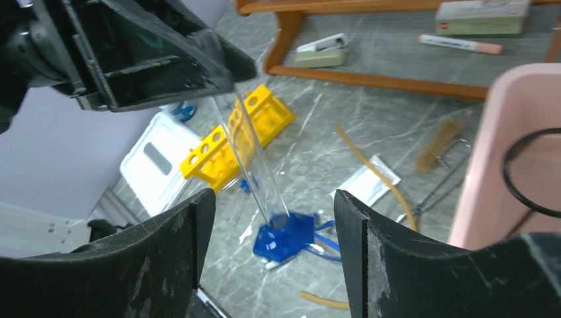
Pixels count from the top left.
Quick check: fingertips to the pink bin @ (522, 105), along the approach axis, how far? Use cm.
14.6 cm or so.

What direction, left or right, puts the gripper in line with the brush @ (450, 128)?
From what I can see, right.

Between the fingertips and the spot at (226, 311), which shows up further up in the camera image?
In the camera image, the fingertips appear further up.

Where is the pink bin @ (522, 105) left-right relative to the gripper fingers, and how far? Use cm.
24.7 cm right to line up with the pink bin @ (522, 105).

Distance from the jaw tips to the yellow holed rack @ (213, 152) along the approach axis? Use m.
Close to 0.269 m.

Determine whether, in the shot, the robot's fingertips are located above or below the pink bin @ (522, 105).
The robot's fingertips appear below the pink bin @ (522, 105) in the shot.

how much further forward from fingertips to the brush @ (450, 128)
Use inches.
Approximately 8.7 in.

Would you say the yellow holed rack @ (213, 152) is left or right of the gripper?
From what I can see, left.

